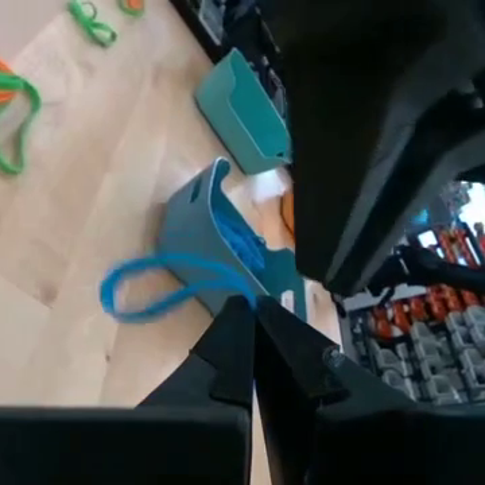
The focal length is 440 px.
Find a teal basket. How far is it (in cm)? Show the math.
Location: (232, 86)
Edge pixels: (213, 69), (275, 166)
Apparent size = sqrt((275 - 213)^2 + (166 - 69)^2) = 115 px
True size ≈ 14.3 cm
Distance = focal length * true size / apparent size = 440 * 14.3 / 115 = 54.7 cm
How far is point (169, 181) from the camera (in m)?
0.404
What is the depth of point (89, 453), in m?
0.036
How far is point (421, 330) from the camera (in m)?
3.730
